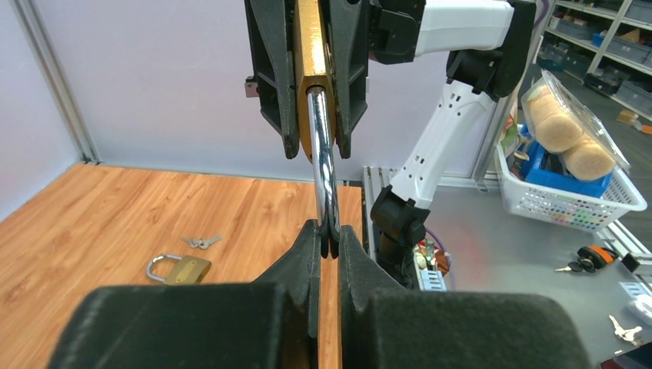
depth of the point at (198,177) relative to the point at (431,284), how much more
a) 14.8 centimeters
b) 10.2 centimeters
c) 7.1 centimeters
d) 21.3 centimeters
d) 21.3 centimeters
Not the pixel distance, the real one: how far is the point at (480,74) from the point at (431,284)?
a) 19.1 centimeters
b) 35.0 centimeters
b) 35.0 centimeters
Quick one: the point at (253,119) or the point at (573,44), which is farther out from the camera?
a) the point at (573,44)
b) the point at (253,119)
a) the point at (573,44)
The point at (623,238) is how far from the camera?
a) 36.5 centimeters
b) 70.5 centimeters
b) 70.5 centimeters
